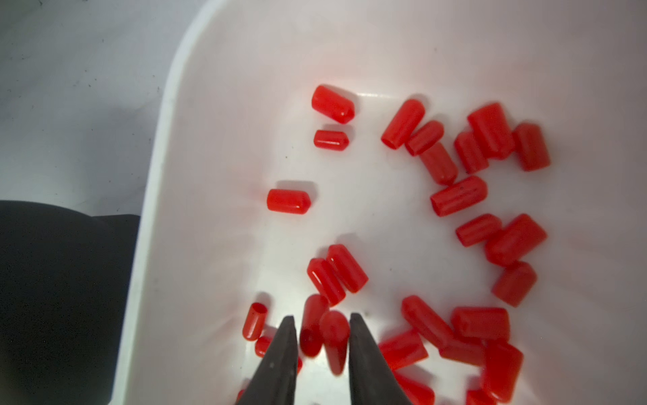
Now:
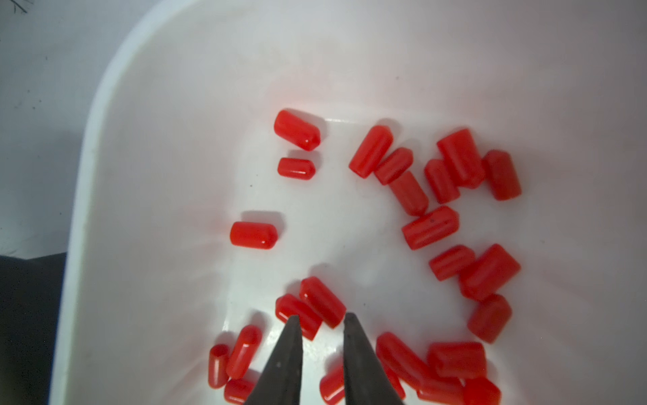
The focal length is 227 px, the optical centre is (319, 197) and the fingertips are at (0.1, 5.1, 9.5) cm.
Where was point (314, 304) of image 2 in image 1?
[340, 270]
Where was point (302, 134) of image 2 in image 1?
[338, 107]
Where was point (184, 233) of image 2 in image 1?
[231, 192]
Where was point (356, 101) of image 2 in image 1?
[389, 77]
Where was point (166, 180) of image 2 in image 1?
[222, 140]
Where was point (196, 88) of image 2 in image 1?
[254, 56]
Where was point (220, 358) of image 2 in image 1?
[259, 313]
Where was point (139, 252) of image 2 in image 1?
[198, 201]
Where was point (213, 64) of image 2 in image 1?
[271, 34]
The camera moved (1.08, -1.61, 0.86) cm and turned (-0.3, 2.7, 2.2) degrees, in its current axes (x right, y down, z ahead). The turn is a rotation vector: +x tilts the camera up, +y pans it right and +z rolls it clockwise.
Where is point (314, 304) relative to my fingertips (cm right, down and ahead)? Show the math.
Match in image 1: (340, 270)
Lens distortion: small
Corrected for the turn = (340, 270) rotated by (0.3, -2.7, -2.2) degrees = (332, 268)
Disparity in y = 268 - 304 = -36 px
Pixels from centre = 268 - 197 = 71 px
Depth = (focal length * move down - pixels from centre * move ahead) / disparity = (227 * (-1.61) - 71 * 0.86) / (-36) = (-365.47 - 61.06) / (-36) = -426.53 / (-36) = 11.8 cm
Right of the camera ≈ -0.3 cm
Down from the camera ≈ 5.2 cm
From the fingertips = (right, down, depth) - fingertips = (-0.3, 5.2, 11.8) - (0.1, 5.1, 9.5) = (-0.4, 0.1, 2.3) cm
Between the fingers? no
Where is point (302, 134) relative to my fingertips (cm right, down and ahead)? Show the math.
Match in image 1: (338, 107)
Lens distortion: small, but non-square pixels can throw off triangulation
Estimated depth ≈ 11.0 cm
Right of the camera ≈ -0.8 cm
Down from the camera ≈ -2.9 cm
From the fingertips = (right, down, depth) - fingertips = (-0.8, -2.9, 11.0) - (0.1, 5.1, 9.5) = (-0.9, -8.0, 1.5) cm
Between the fingers? no
